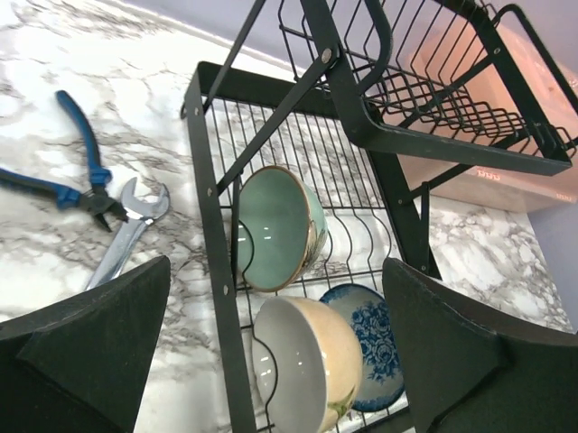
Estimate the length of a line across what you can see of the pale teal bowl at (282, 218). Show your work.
Physical size ≈ 10.9 cm
Edges: (280, 288), (285, 169)
Apparent size = sqrt((285 - 280)^2 + (288 - 169)^2) = 119 px
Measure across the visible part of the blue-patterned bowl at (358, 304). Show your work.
Physical size ≈ 11.6 cm
Edges: (347, 283), (385, 408)
Apparent size = sqrt((385 - 347)^2 + (408 - 283)^2) = 131 px
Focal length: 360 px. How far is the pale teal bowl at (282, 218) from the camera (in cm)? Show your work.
Depth = focal length * physical size / apparent size = 360 * 10.9 / 119 = 33.0 cm
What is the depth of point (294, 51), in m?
0.56
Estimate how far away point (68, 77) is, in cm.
37.4
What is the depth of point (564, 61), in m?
0.66
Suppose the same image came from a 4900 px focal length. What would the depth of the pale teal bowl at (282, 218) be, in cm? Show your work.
Depth = focal length * physical size / apparent size = 4900 * 10.9 / 119 = 448.8 cm
